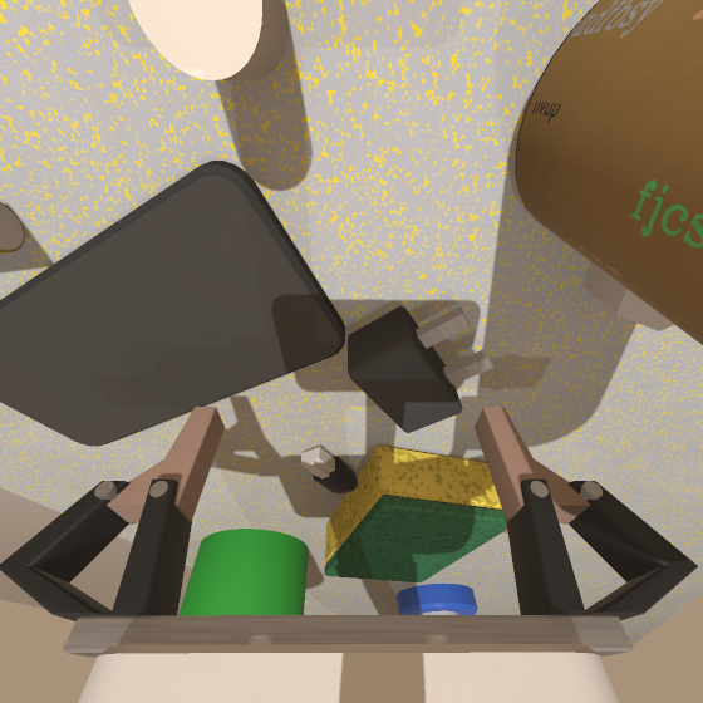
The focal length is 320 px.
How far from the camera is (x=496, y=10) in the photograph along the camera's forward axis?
65 mm

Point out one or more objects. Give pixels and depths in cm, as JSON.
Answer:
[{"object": "mug", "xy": [247, 575], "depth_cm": 21.8}, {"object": "cap", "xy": [216, 35], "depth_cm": 4.7}, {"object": "sponge", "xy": [412, 516], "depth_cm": 15.0}, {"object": "phone", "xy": [165, 313], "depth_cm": 10.2}, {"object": "plug", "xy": [408, 370], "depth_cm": 10.0}]

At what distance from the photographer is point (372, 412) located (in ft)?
0.49

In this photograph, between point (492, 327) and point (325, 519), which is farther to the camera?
point (325, 519)

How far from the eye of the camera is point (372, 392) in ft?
0.35

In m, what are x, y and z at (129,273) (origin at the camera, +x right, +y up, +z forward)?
(-0.065, 0.023, 0.093)

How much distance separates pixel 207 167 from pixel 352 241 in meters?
0.04

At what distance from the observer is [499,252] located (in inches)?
3.91

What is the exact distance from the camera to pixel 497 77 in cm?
7.2

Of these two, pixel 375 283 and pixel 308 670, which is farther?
pixel 375 283

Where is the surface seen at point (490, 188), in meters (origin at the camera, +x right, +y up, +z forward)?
(0.038, 0.045, 0.087)

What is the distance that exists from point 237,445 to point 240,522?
0.10 metres

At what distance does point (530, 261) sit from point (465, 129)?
0.04 metres

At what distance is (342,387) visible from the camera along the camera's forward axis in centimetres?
13.9

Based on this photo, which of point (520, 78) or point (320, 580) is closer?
point (520, 78)

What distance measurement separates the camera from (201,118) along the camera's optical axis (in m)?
0.08

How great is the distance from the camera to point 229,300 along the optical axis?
100mm

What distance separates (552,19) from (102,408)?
0.19 metres
